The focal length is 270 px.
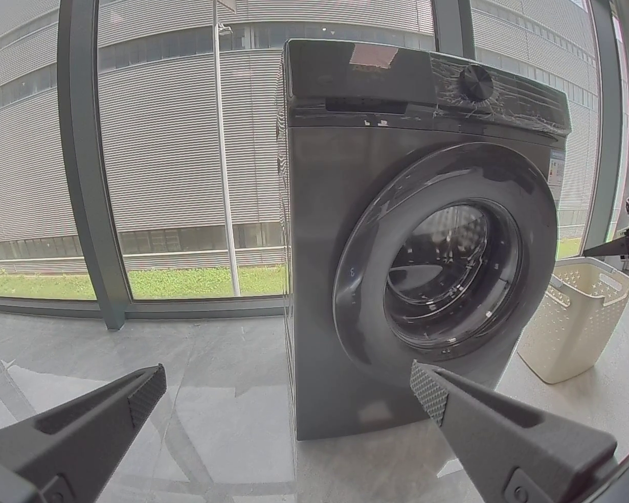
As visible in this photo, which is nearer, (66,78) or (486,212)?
(486,212)

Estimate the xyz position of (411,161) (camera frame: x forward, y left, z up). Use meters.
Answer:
(0.379, -0.147, 0.132)

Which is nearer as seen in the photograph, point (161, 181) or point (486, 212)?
point (486, 212)

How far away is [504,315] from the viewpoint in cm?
55.9

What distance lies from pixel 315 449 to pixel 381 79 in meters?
0.79

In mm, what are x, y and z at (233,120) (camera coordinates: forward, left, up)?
(895, 293, 488)

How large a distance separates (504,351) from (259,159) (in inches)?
39.81

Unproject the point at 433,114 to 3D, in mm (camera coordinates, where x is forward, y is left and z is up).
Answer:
(351, -181, 198)

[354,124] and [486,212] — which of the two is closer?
[354,124]

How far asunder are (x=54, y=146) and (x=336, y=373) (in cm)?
134.7

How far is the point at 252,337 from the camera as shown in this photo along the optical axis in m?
1.01

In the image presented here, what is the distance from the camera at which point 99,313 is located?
0.99 meters

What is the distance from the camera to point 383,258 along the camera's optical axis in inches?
15.98

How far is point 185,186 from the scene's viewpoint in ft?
3.12

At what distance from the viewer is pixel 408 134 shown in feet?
1.19

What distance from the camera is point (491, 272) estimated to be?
53.3cm

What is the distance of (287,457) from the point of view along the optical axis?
56.7 centimetres

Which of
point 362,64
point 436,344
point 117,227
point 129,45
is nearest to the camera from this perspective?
point 362,64

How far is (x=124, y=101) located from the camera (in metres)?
0.78

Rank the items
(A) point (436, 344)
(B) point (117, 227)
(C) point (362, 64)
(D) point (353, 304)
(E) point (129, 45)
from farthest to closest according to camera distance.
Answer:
(B) point (117, 227)
(E) point (129, 45)
(A) point (436, 344)
(D) point (353, 304)
(C) point (362, 64)

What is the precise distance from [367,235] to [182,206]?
85.8 cm

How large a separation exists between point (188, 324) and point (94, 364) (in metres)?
0.42

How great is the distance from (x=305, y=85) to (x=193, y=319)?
42.20 inches
